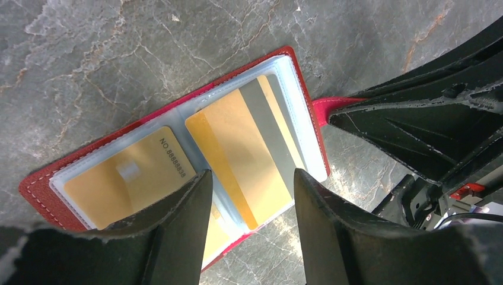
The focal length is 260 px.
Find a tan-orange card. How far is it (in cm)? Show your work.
Location: (147, 171)
Edges: (81, 209), (182, 151)
Span in pixels = sqrt((182 - 81)**2 + (209 - 151)**2) = 116 px
Actual span ~ 5.7 cm
Depth = focal length * actual span / span in pixels = 260 * 5.7 / 116 = 12.8 cm
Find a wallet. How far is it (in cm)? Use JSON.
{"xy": [238, 130], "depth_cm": 15.0}
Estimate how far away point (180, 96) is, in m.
0.140
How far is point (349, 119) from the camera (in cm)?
17.3
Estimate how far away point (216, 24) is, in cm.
14.1
